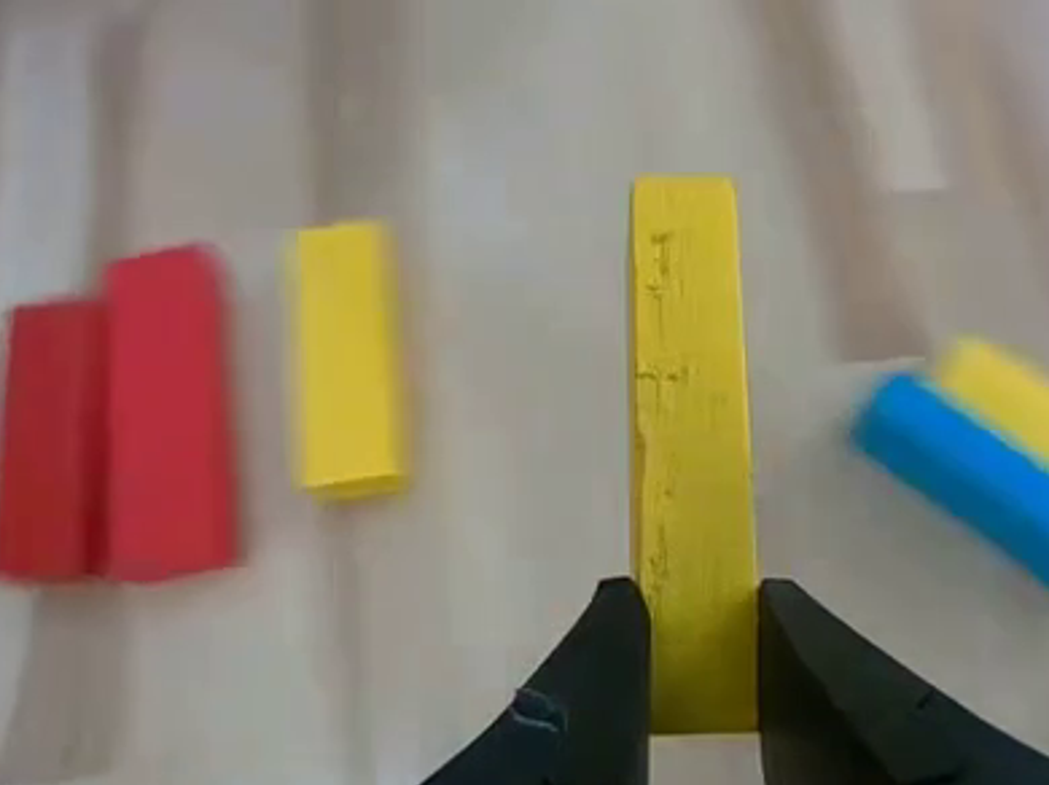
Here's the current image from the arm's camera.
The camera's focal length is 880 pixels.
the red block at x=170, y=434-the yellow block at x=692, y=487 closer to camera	yellow block
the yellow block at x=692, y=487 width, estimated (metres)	0.015
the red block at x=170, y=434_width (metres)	0.029
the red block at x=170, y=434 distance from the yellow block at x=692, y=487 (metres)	0.169
